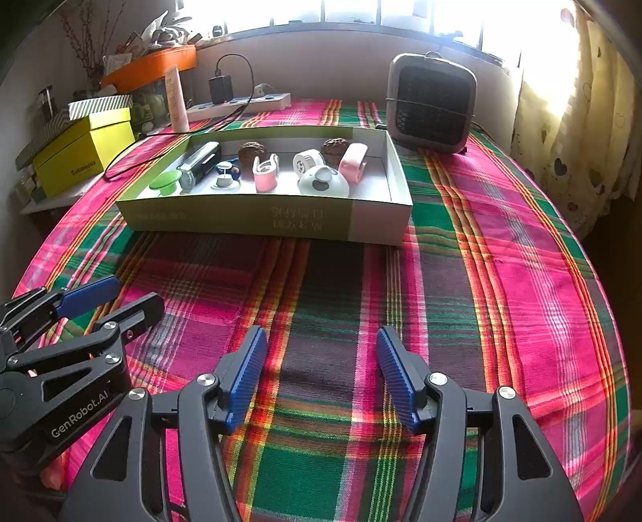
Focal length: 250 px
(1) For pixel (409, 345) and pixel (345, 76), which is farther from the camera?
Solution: Pixel (345, 76).
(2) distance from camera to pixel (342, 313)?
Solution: 135 millimeters.
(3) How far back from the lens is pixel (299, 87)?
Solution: 520 millimeters.
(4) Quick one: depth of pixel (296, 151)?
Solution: 261 millimeters.
